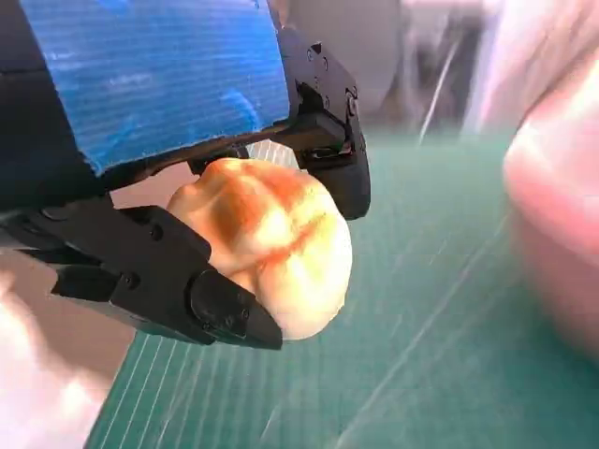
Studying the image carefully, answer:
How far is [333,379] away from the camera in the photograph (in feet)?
0.643

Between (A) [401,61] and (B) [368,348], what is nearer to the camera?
(B) [368,348]

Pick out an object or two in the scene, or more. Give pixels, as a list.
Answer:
- bun (267, 244)

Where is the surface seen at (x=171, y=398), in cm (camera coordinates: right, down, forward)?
(-6.8, 9.1, 19.5)

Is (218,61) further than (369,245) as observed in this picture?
No

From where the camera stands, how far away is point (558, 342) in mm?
201

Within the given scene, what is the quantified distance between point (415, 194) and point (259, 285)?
0.247 m

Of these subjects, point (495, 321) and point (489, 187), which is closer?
point (495, 321)

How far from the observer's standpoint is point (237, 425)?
7.13 inches

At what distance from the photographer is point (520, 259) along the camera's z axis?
25.2 centimetres

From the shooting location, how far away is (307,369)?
0.201m

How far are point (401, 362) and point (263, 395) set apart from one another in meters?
0.076

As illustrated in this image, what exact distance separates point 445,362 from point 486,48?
3.762 ft

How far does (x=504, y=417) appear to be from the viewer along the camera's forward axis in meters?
0.174

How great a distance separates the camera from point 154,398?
0.195 meters

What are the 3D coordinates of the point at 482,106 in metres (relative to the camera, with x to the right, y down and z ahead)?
(0.596, -0.391, 1.179)

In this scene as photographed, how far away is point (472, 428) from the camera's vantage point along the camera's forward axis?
0.171 m

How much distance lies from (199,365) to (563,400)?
0.188m
